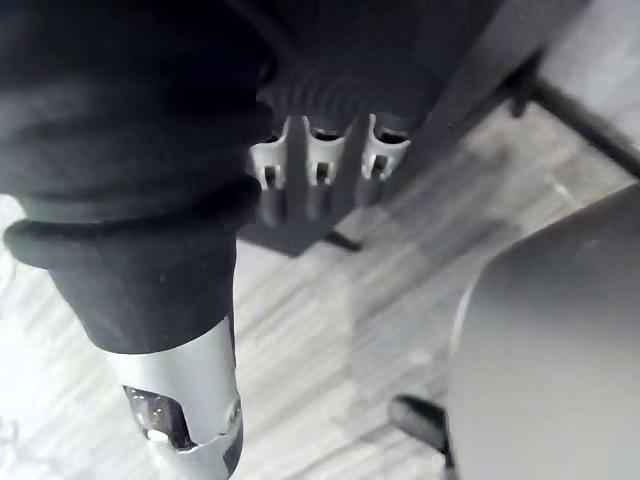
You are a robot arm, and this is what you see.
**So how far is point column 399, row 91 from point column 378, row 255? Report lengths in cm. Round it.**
59

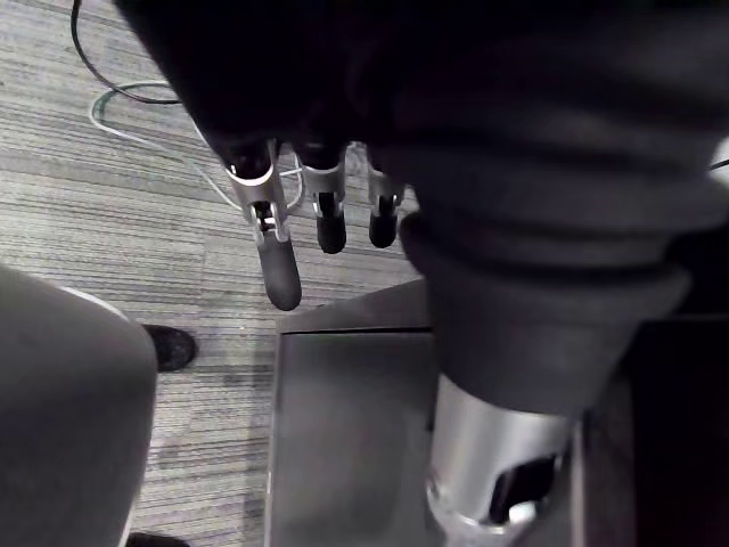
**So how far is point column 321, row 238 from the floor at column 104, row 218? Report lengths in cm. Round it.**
48

